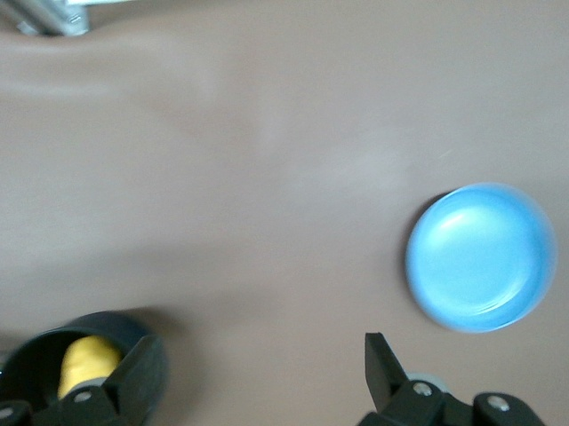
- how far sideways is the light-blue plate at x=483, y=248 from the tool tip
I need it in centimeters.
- Right: 29.1 centimeters
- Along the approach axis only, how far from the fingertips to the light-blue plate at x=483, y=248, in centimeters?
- Roughly 31.5 centimeters
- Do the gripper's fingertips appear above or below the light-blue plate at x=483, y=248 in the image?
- Below
